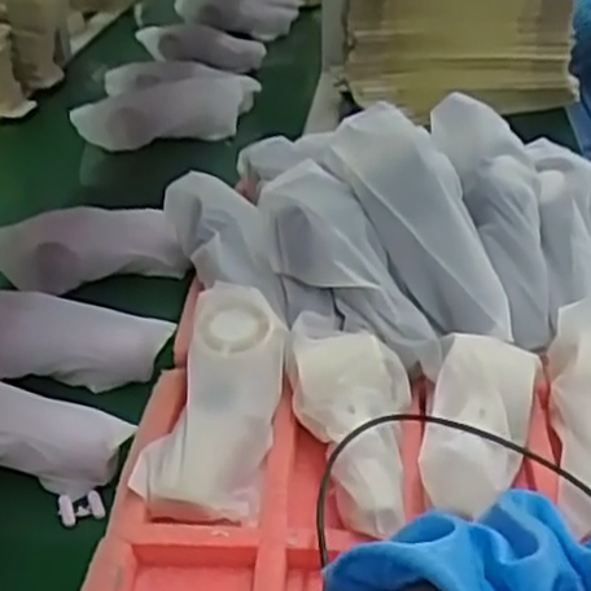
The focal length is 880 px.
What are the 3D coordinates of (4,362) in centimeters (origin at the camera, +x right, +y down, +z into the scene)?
(-21.2, 4.9, 64.0)

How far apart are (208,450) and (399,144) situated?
26.2cm

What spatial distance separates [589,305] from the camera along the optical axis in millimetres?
592

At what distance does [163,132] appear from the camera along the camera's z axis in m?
1.06

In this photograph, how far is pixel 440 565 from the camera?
1.070 ft

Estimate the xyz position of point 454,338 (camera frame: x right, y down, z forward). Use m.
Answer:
(0.105, 0.029, 0.580)

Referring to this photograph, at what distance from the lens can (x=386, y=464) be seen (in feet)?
1.64

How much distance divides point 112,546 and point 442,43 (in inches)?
31.13

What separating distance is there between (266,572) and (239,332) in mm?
163

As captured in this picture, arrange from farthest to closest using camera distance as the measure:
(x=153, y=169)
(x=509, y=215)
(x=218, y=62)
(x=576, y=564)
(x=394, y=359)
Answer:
(x=218, y=62)
(x=153, y=169)
(x=509, y=215)
(x=394, y=359)
(x=576, y=564)

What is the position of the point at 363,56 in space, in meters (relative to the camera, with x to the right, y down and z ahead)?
(0.080, -0.278, 1.057)

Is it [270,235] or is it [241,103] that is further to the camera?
[241,103]

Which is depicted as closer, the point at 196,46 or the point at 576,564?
the point at 576,564

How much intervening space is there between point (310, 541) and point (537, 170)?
1.120 ft

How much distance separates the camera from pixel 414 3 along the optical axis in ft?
3.46

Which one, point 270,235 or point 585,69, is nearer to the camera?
point 270,235

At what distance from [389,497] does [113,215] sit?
394mm

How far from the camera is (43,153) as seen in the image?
112.7 cm

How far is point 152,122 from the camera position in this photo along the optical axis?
1.05 m

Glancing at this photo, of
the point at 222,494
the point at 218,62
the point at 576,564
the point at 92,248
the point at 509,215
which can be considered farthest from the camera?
the point at 218,62

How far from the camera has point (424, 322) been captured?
58.1 centimetres

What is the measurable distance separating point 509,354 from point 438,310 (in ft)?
0.21

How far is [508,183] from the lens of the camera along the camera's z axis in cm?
63.5
